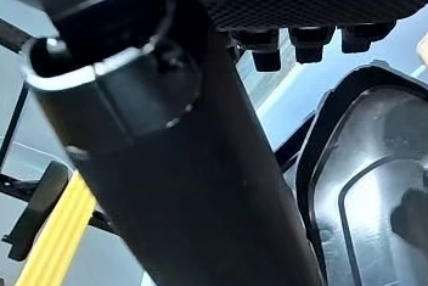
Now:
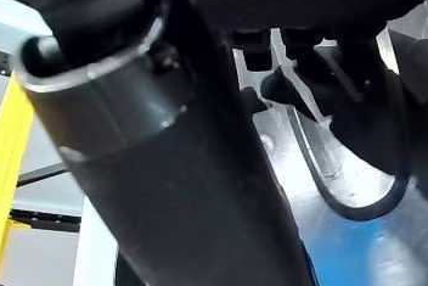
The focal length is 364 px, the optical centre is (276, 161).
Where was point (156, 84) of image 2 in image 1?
on the gripper
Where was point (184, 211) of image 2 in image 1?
on the gripper
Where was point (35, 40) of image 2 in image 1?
on the gripper
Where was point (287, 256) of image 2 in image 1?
on the gripper
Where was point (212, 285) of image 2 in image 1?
on the gripper
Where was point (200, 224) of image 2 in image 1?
on the gripper
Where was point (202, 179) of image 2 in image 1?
on the gripper
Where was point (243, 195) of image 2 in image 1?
on the gripper
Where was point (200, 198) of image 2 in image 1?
on the gripper
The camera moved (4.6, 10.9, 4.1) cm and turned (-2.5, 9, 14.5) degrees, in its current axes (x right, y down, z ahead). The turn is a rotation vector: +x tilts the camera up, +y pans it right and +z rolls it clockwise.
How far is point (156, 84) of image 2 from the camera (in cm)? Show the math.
Match in image 1: it moves with the camera, so can't triangulate
Depth by eye ~ 4.8 cm
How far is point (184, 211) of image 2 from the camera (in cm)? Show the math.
Match in image 1: it moves with the camera, so can't triangulate
Depth by eye ~ 5.9 cm
